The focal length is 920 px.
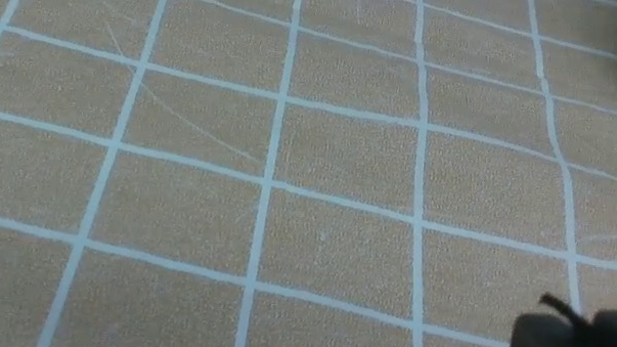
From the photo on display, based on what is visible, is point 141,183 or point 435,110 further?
point 435,110

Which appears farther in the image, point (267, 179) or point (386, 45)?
point (386, 45)

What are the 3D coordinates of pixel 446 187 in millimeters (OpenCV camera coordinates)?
(46, 5, 314)

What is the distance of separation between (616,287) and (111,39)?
18.6 cm

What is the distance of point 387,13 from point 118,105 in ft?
0.411

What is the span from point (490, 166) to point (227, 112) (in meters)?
0.093

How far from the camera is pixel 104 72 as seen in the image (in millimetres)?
308

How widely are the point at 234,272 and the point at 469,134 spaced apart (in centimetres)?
11.1

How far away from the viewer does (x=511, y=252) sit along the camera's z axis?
0.302m

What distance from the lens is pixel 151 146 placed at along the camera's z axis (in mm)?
292

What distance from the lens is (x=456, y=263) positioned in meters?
0.293

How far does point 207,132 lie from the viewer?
0.992 ft

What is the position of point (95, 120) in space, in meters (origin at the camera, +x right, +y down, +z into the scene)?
(-0.069, -0.017, 0.293)

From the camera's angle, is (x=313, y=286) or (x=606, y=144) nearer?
(x=313, y=286)

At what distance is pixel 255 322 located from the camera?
25.9cm

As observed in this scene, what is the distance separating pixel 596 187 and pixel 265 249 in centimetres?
12.7

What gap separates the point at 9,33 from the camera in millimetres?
310

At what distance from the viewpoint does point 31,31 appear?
1.026ft

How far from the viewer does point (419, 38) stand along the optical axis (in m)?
0.366

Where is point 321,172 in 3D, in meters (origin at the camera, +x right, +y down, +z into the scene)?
(0.004, 0.000, 0.304)

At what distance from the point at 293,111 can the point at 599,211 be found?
0.109 m
